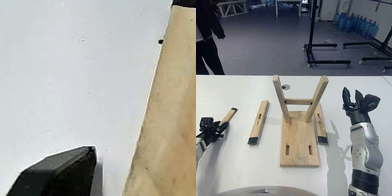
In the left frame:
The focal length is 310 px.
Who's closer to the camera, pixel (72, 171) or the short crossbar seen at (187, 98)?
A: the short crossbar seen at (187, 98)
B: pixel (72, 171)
B
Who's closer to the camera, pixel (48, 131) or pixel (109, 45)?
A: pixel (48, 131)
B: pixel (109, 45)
A
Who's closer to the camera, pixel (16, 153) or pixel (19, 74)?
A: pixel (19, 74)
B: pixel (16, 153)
B
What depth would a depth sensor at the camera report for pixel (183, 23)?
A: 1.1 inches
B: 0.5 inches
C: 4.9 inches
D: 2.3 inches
C
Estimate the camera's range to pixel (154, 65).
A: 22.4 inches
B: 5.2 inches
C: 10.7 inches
B
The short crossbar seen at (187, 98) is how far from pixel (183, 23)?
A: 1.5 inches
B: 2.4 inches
A
